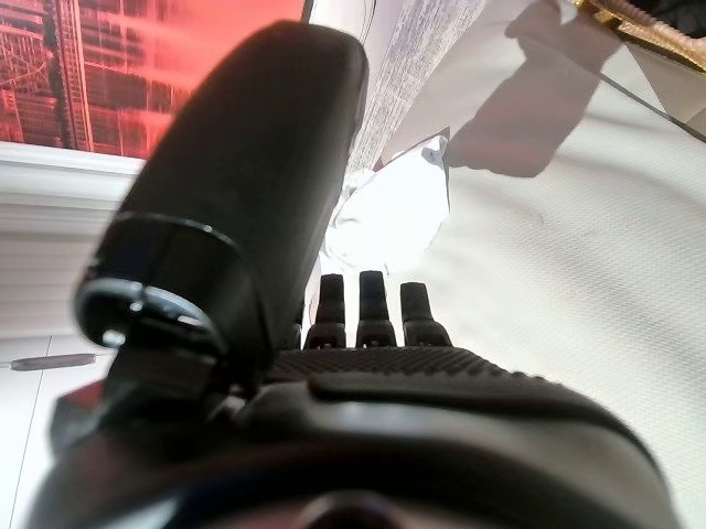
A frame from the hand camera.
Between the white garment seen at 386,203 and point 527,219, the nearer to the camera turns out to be point 527,219.
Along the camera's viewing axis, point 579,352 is 26.8 cm out.
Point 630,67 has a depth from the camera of 37.1 cm.
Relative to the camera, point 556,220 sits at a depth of 30.9 cm.
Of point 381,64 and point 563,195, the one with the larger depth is point 381,64.
